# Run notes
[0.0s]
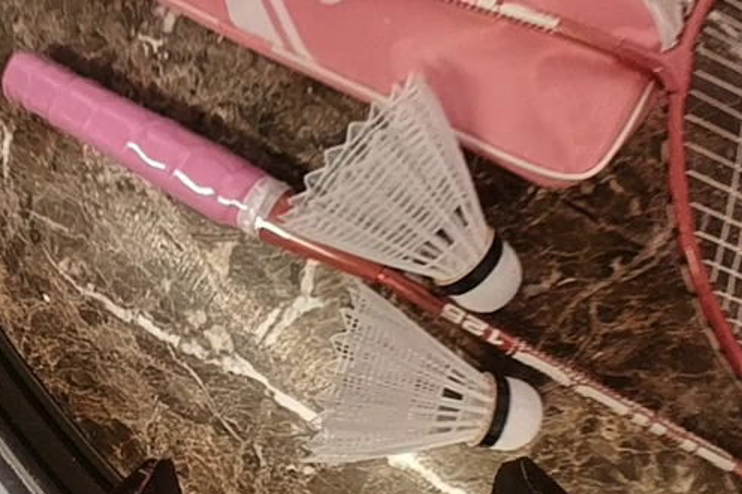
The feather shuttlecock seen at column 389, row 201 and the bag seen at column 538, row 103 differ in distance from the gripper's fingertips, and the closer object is the feather shuttlecock.
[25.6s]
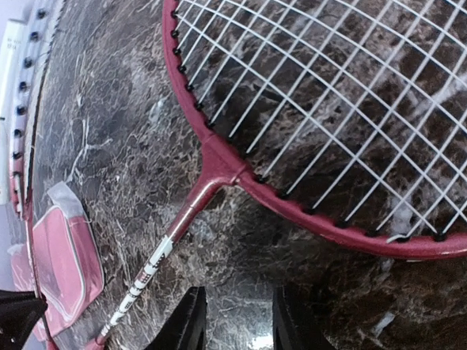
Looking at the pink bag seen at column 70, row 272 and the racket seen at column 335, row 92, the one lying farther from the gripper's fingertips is the pink bag.
